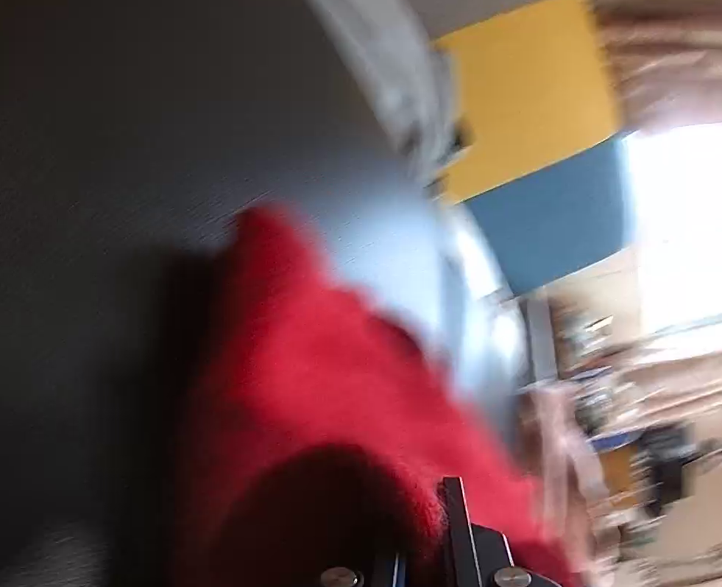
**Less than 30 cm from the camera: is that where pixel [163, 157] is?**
yes

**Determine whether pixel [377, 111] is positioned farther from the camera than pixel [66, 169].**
yes

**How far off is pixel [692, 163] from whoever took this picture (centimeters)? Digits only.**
117.2

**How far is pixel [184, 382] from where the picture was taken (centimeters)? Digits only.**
13.1

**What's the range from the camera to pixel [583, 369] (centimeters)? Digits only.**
155.3

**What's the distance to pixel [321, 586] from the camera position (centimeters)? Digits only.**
6.9

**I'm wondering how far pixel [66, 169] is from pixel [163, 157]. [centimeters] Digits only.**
4.2

